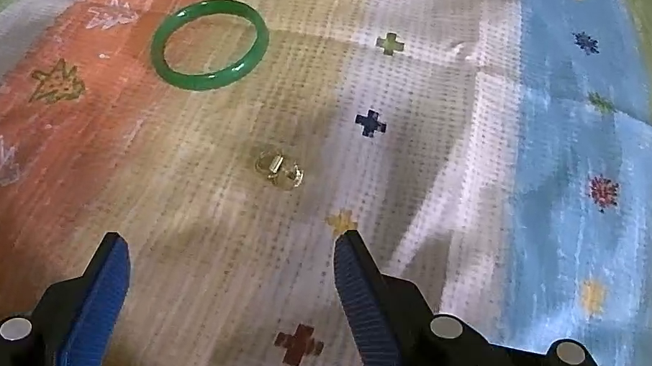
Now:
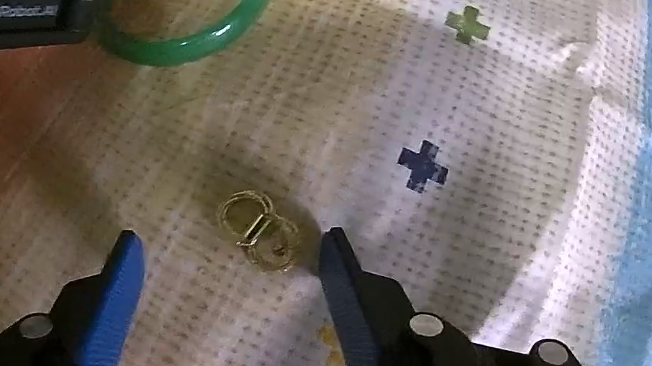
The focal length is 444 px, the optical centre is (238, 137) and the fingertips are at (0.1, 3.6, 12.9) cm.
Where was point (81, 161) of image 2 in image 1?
[164, 150]
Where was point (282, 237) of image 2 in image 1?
[294, 170]
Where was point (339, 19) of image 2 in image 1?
[311, 51]
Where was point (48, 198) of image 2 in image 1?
[146, 173]
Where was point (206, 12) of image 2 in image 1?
[228, 54]
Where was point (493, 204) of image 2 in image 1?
[416, 139]
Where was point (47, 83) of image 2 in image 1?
[127, 108]
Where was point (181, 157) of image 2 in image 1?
[226, 138]
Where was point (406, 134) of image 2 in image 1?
[358, 107]
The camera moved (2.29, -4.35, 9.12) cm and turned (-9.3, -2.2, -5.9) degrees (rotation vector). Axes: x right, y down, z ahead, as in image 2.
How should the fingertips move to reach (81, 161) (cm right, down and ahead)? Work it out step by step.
In image 1: (164, 150)
Lens distortion: small
Corrected for the turn = (164, 150) rotated by (9.3, 2.2, 5.9) degrees = (184, 71)
Parallax in x = 184 − 81 = 103 px
Pixels from centre = 184 − 238 = -54 px
Depth = (focal length × move right − pixels from centre × move ahead) / parallax = (444 × 2.29 − (-54) × 9.12) / 103 = (1016.76 − (-492.48)) / 103 = 1509.24 / 103 = 14.7 cm
Right of the camera ≈ -5.4 cm
Down from the camera ≈ 0.8 cm
From the fingertips = (right, down, depth) − fingertips = (-5.4, 0.8, 14.7) − (0.1, 3.6, 12.9) = (-5.5, -2.8, 1.8) cm
Between the fingers? no
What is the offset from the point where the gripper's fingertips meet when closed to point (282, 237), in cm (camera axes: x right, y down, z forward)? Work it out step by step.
In image 1: (294, 170)
Lens distortion: small
Corrected for the turn = (294, 170) rotated by (9.3, 2.2, 5.9) degrees = (311, 104)
Parallax in y = 104 − 237 = -133 px
Pixels from centre = 104 − 137 = -33 px
Depth = (focal length × move down − pixels from centre × move ahead) / parallax = (444 × (-4.35) − (-33) × 9.12) / (-133) = (-1931.4 − (-300.96)) / (-133) = -1630.44 / (-133) = 12.3 cm
Right of the camera = (x − centre x) × depth / focal length = (282 − 238) × 12.3 / 444 = 1.2 cm
Down from the camera = (y − centre y) × depth / focal length = (237 − 137) × 12.3 / 444 = 2.8 cm
From the fingertips = (right, down, depth) − fingertips = (1.2, 2.8, 12.3) − (0.1, 3.6, 12.9) = (1.1, -0.8, -0.6) cm
Between the fingers? yes
